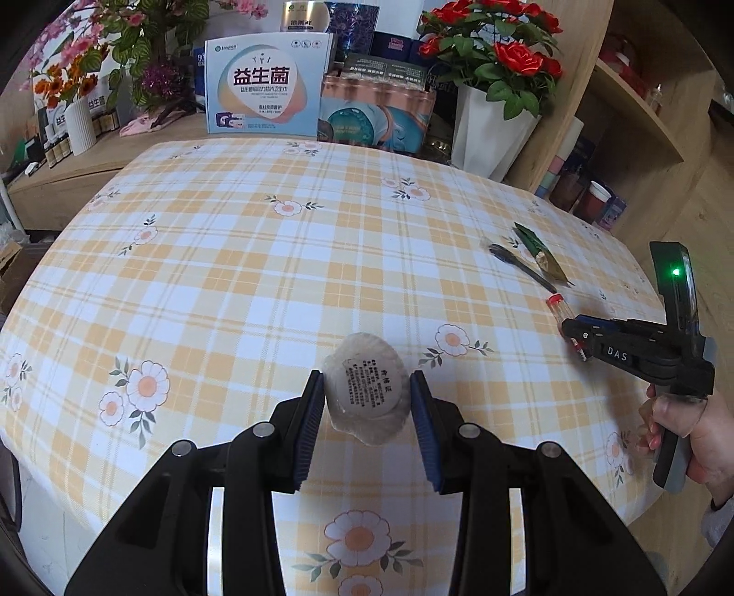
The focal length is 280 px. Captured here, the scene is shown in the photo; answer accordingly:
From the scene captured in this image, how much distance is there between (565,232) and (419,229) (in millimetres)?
338

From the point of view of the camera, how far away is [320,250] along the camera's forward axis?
0.852 feet

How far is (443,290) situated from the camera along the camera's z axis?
25.8 cm

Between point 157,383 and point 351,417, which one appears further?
point 157,383

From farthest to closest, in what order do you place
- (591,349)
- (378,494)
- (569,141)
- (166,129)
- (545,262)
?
1. (166,129)
2. (569,141)
3. (545,262)
4. (591,349)
5. (378,494)

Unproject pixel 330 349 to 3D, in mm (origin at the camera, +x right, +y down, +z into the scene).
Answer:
(-25, 32, 200)

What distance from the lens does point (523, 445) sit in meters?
0.175

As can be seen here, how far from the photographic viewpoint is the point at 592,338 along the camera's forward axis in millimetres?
196

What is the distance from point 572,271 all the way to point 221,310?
0.448 meters

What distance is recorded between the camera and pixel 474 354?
0.220m

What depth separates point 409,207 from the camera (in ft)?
1.098

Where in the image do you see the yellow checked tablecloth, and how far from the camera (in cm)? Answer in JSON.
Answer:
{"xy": [257, 284], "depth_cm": 22.3}

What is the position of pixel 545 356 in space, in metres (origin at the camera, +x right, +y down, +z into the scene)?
(0.176, 0.050, 0.231)

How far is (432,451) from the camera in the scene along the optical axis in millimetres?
79

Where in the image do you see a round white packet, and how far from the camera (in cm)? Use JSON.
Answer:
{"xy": [367, 394], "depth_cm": 11.4}

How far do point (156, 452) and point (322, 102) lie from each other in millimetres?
531

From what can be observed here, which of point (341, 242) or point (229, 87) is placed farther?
point (229, 87)

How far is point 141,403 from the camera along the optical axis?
0.143m

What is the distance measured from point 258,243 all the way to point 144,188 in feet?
0.805
